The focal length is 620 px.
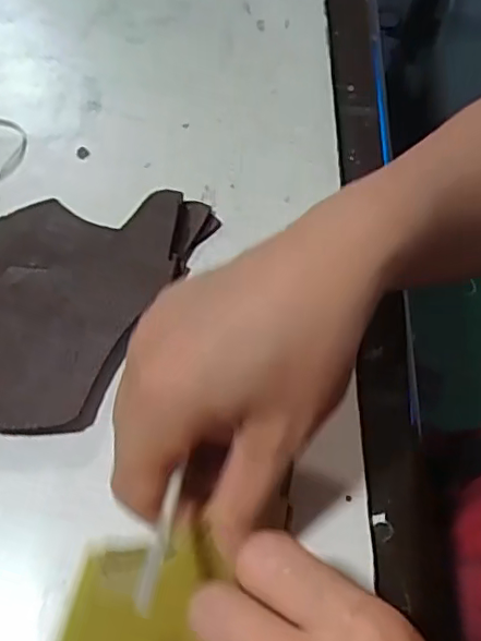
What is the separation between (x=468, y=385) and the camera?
40.91 inches

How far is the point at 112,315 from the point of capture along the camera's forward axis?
0.305 metres

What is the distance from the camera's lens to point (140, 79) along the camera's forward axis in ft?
1.328

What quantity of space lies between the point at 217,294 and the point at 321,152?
0.186m

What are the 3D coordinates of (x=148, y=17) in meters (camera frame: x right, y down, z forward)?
(-0.063, -0.209, 0.438)

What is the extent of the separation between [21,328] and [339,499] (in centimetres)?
16.9

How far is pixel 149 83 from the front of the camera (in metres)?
0.404

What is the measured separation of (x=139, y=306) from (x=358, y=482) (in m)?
0.132

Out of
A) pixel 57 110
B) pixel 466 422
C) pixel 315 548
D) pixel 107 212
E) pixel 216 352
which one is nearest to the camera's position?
pixel 216 352

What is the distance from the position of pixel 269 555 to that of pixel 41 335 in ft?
0.532

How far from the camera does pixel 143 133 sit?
0.381m

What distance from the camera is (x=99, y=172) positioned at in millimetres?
366

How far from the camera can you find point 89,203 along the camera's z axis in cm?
35.0

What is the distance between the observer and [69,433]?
28.3cm

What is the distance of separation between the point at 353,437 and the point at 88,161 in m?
0.223

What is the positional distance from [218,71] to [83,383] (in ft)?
0.775

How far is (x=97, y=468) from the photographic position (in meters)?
0.274

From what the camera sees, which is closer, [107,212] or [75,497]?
[75,497]

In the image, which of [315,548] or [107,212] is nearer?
[315,548]

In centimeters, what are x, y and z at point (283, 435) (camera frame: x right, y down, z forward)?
(1.5, 3.9, 21.2)

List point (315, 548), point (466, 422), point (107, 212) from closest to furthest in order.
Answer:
point (315, 548)
point (107, 212)
point (466, 422)

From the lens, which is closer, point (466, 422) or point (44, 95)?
point (44, 95)

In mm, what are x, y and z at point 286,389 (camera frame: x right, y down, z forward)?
(15, 23, 207)
